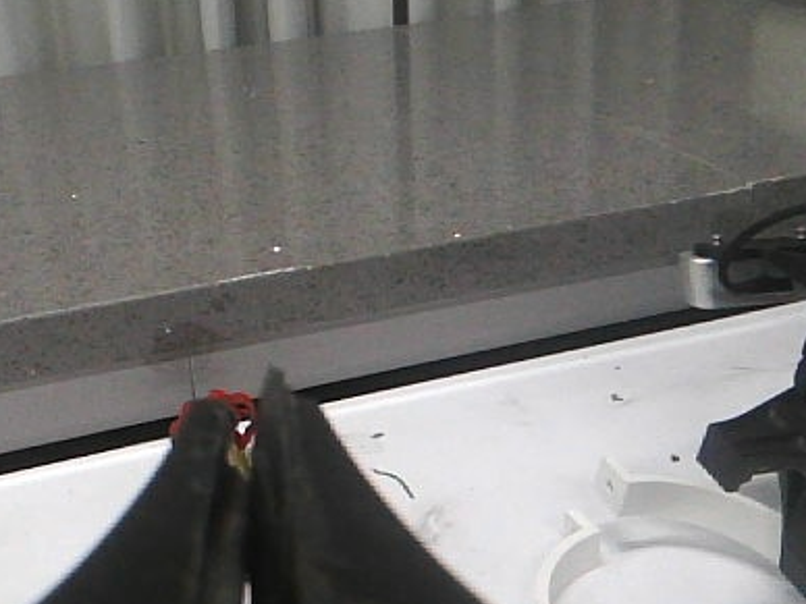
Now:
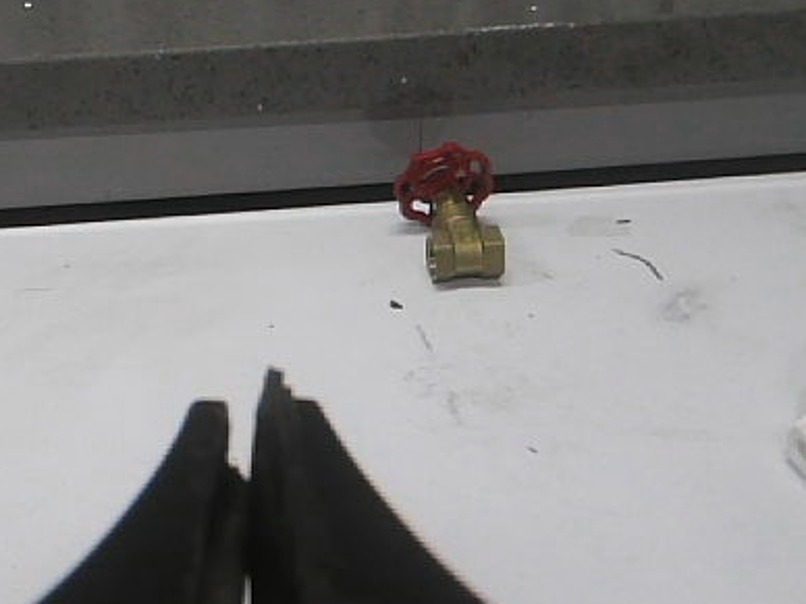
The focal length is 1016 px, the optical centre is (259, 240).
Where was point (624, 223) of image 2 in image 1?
[378, 437]
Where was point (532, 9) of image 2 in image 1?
[276, 250]
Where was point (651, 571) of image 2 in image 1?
out of view
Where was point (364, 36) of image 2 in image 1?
[125, 296]
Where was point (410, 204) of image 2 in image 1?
hidden
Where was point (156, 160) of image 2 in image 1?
out of view
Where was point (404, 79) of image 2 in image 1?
[167, 330]
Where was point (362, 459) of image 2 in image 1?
out of view
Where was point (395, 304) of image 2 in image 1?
hidden
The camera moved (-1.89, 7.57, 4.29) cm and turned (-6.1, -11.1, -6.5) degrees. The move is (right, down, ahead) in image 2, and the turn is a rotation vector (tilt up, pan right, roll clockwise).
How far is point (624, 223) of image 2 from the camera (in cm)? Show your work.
Match in image 1: (378, 437)
Lens distortion: small
Corrected for the turn = (378, 437) rotated by (6.1, 11.1, 6.5) degrees = (563, 356)
Shift in y = 356 - 223 = 133 px
Pixels from centre = 356 - 240 = 116 px
Depth = (focal length × move down - pixels from centre × move ahead) / shift = (1016 × 7.57 - 116 × 4.29) / 133 = (7691.12 - 497.64) / 133 = 7193.48 / 133 = 54.1 cm
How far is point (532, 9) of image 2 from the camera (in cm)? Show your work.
Match in image 1: (276, 250)
Lens distortion: small
Corrected for the turn = (276, 250) rotated by (6.1, 11.1, 6.5) degrees = (481, 154)
Shift in y = 154 - 9 = 145 px
Pixels from centre = 154 - 240 = -86 px
Depth = (focal length × move down - pixels from centre × move ahead) / shift = (1016 × 7.57 - (-86) × 4.29) / 145 = (7691.12 - (-368.94)) / 145 = 8060.06 / 145 = 55.6 cm
